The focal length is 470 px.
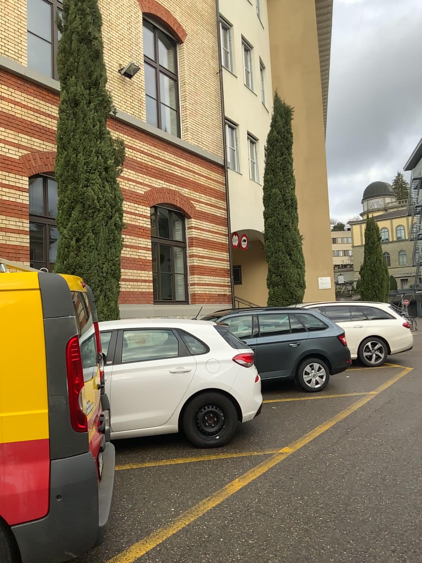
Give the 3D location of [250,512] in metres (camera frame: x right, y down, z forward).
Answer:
(0.31, 1.80, 3.56)

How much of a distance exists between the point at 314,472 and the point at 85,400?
2.48 meters

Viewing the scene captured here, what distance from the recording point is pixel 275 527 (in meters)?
3.32

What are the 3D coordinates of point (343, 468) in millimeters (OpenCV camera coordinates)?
(1227, 1782, 4320)

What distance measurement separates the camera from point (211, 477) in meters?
4.32

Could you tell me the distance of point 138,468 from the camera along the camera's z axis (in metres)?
4.68

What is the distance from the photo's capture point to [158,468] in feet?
15.2

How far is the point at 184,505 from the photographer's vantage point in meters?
3.69

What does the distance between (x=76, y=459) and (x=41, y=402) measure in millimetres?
377

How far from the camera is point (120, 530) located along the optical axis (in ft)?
10.8

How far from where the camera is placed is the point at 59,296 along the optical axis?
2.66m

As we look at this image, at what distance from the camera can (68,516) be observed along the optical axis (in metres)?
2.55

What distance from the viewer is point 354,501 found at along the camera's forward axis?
368cm

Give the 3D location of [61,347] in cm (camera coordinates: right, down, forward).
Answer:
(-84, 41, 263)
